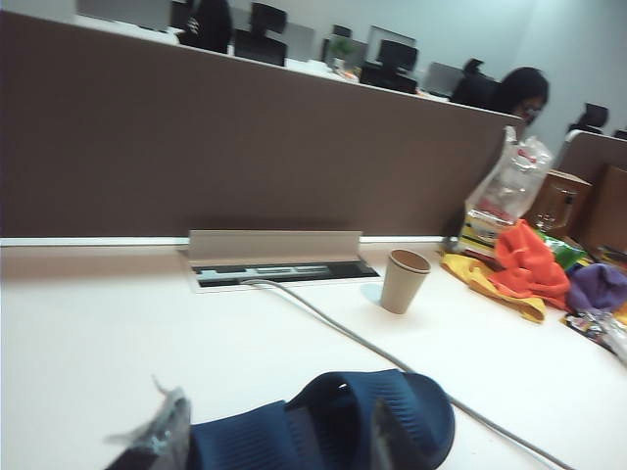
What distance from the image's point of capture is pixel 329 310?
753 millimetres

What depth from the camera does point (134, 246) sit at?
0.787m

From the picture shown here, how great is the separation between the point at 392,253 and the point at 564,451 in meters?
0.379

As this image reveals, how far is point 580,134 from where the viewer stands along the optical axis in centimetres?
115.8

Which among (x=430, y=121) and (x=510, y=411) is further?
(x=430, y=121)

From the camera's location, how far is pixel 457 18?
4578mm

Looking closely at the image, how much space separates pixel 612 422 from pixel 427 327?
0.985 feet

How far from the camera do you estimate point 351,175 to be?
0.899 meters

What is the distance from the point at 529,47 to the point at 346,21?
6.905 ft

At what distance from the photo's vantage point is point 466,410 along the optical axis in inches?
24.23

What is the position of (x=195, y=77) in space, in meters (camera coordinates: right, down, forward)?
(-0.189, -0.237, 0.667)

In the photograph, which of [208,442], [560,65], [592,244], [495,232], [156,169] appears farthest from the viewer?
[560,65]

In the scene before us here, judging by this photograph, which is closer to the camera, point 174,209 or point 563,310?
point 174,209

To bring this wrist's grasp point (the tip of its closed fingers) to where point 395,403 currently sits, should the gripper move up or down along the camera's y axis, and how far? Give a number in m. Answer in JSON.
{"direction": "down", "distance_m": 0.131}

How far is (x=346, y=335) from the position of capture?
705 millimetres

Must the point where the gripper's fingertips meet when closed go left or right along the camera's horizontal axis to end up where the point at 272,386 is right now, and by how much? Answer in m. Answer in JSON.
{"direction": "left", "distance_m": 0.053}

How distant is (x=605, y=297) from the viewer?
95.7cm

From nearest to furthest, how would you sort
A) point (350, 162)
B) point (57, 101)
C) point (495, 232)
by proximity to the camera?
point (57, 101) → point (350, 162) → point (495, 232)

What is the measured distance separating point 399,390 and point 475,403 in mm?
228

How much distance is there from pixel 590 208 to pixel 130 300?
123.2 cm

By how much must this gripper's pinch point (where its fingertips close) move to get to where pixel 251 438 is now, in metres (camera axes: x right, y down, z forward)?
(-0.057, 0.151, 0.323)

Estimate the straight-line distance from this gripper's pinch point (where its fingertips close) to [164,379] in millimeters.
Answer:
496

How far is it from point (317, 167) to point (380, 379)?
1.577ft

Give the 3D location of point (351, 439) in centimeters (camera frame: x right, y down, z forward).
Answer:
(3.1, 21.5, 47.2)

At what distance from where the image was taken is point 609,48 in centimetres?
416.5

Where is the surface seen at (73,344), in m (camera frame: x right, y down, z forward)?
(-0.305, 0.133, 0.550)
